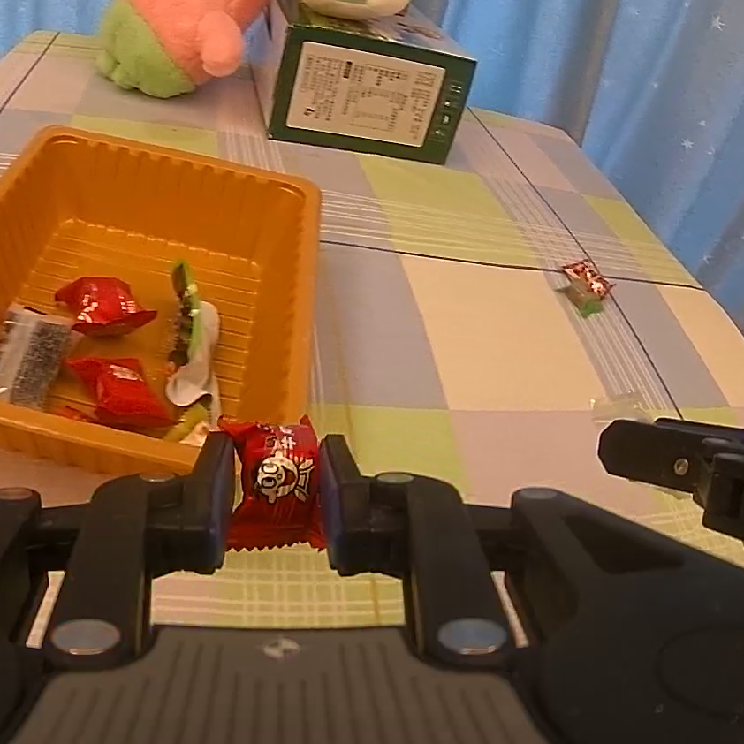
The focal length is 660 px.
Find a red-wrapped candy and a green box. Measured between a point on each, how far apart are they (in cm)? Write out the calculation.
Red-wrapped candy: pixel (277, 481), depth ≈ 13.7 cm
Green box: pixel (368, 94), depth ≈ 65.0 cm
Difference in the image plane ≈ 25.4 cm
Depth difference = 65.0 - 13.7 = 51.3 cm
Straight-line distance = sqrt(difference in the image plane^2 + depth difference^2) = sqrt(25.4^2 + 51.3^2) = 57.2 cm
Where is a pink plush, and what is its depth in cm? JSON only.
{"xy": [192, 19], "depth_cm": 64.3}
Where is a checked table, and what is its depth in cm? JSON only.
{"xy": [474, 346], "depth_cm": 47.5}
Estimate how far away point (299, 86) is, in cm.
63.8
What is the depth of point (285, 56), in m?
0.62
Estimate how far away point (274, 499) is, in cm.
13.7
